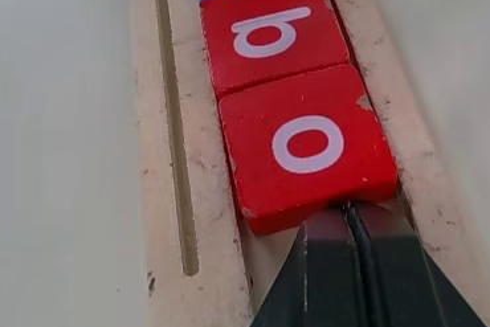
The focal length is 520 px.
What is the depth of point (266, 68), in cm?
11.4
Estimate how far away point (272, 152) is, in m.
0.102
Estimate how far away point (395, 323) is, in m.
0.062
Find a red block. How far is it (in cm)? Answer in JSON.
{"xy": [306, 143], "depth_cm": 10.3}
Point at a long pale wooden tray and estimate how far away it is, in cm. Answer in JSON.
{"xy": [205, 290], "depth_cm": 9.8}
